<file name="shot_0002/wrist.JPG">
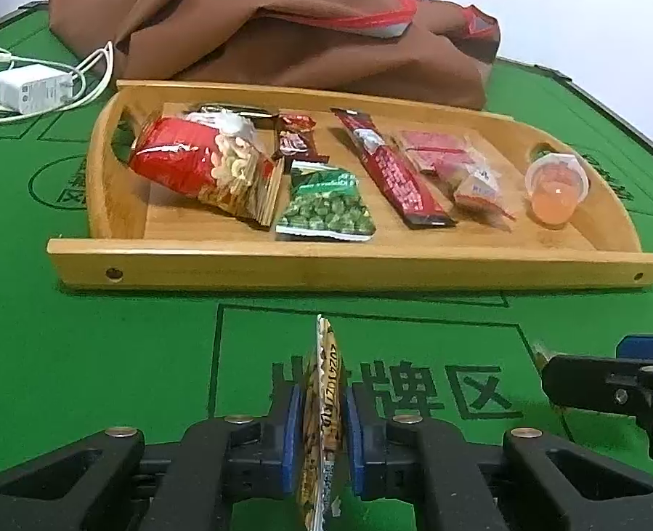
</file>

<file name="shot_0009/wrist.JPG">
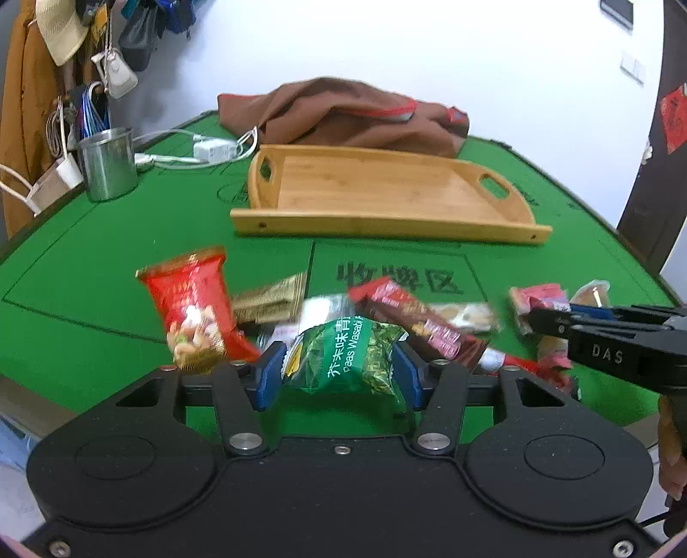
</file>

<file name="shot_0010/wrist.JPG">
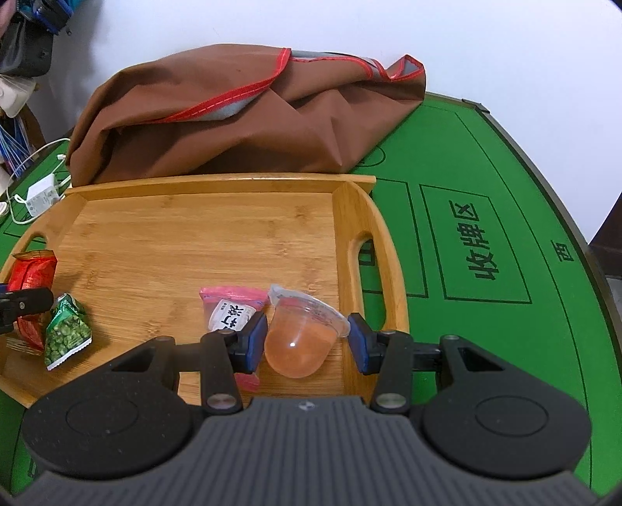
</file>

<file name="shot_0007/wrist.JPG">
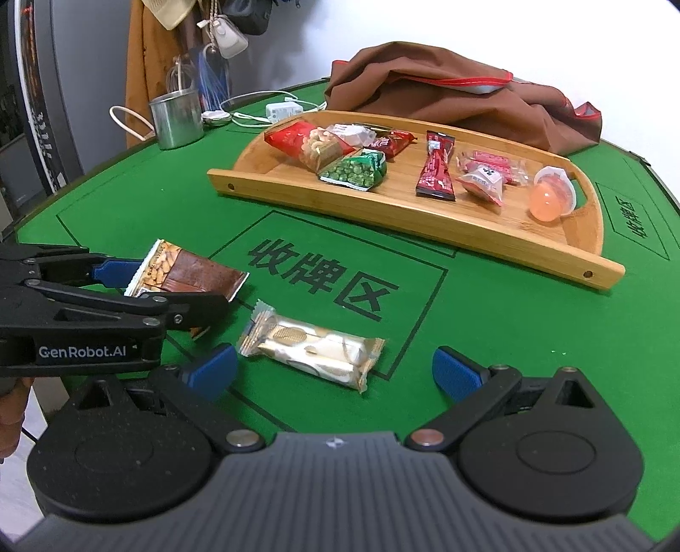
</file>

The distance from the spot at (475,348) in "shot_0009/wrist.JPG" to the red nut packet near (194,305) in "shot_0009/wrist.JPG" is 16.4 cm.
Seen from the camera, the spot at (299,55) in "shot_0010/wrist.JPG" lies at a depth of 38.8 cm.
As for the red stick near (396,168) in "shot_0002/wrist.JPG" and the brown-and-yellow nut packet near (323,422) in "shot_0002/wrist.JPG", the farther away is the red stick.
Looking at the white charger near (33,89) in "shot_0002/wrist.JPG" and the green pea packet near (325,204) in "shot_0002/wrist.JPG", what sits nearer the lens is the green pea packet.
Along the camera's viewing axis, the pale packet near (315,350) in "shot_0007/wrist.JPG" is 15.0 cm out.
